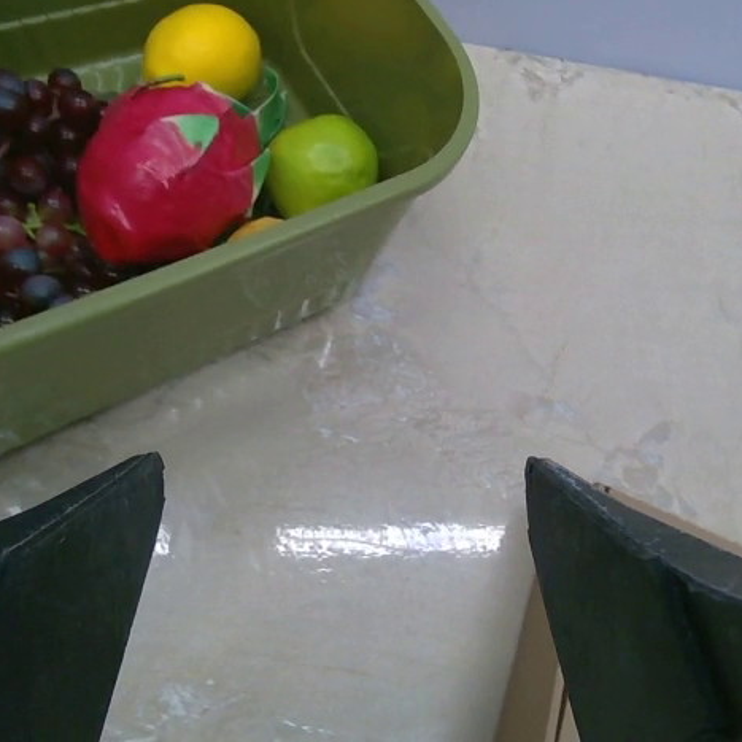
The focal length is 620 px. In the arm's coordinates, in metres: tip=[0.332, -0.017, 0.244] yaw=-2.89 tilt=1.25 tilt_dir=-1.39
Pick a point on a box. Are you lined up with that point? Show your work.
Box: pixel (367, 51)
Where the gripper would land if lowered straight down: (271, 562)
Offset right in the image ≈ 0.030 m
Offset up in the image ≈ 0.280 m
Image right, in the arm's axes = (cos(yaw), sin(yaw)) = (cos(-2.89), sin(-2.89)) = (-0.969, -0.249)
Image up, in the arm's axes = (-sin(yaw), cos(yaw)) = (0.249, -0.969)
Move = offset right × image right + offset up × image up = 0.030 × (-0.969, -0.249) + 0.280 × (0.249, -0.969) = (0.041, -0.279) m
New position = tip + move = (0.332, -0.017) + (0.041, -0.279) = (0.373, -0.296) m
Length of the move = √(0.041² + (-0.279)²) = 0.282 m
Lined up (within 0.02 m)? 0.282 ≥ 0.02, so no
